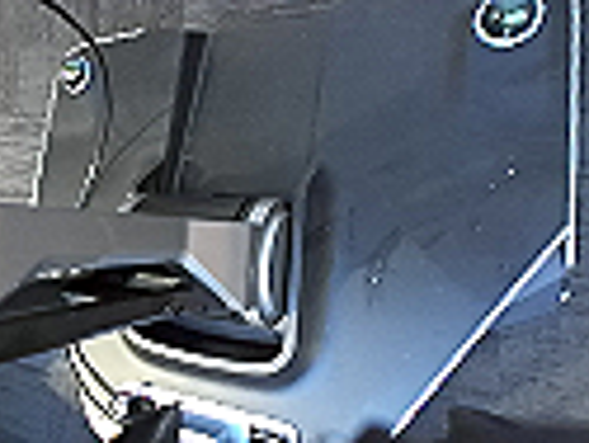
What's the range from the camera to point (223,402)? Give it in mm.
474 millimetres.
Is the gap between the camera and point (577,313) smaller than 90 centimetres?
yes
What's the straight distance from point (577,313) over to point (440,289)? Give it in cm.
Roughly 34.8 centimetres in a straight line.
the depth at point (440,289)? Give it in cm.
Close to 43.3 centimetres.
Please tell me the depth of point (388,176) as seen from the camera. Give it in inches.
The camera is 18.4 inches from point (388,176).
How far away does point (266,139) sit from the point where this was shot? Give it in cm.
It's roughly 56.0 centimetres from the lens.
